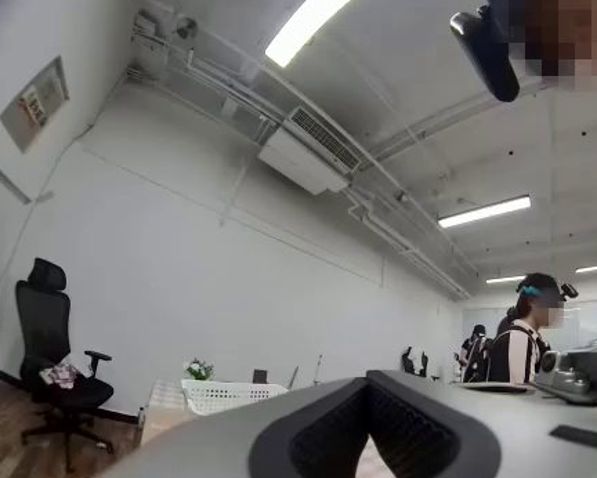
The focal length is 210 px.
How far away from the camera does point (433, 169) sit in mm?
2467

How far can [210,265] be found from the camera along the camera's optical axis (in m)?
2.001

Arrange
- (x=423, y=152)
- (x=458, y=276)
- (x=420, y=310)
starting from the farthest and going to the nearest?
1. (x=458, y=276)
2. (x=420, y=310)
3. (x=423, y=152)

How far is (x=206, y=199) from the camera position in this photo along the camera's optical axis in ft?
6.960

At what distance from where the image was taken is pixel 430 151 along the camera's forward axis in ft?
7.372

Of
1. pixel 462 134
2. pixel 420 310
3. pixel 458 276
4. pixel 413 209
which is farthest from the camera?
pixel 458 276

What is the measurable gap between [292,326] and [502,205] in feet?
9.169

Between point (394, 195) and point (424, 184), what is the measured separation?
0.503m

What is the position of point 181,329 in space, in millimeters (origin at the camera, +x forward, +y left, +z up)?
(1721, 1064, -744)

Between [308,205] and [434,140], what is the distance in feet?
5.881

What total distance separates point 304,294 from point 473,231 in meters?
3.546

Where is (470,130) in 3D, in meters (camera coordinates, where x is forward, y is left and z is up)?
(1.766, -1.852, 1.367)

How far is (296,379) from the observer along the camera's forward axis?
2.082 metres

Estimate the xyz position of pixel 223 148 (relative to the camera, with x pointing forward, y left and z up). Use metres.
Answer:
(2.307, 0.850, 0.988)

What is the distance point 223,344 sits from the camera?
1852mm

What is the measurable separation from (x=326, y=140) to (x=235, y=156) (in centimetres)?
104.0

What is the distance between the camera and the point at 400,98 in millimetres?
1746

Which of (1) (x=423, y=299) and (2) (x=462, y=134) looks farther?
(1) (x=423, y=299)

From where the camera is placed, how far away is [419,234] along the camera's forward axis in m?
3.612

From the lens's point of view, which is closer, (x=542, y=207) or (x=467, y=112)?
(x=467, y=112)

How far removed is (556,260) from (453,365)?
4152 mm

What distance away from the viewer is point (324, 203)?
2921mm

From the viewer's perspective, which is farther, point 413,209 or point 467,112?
point 413,209
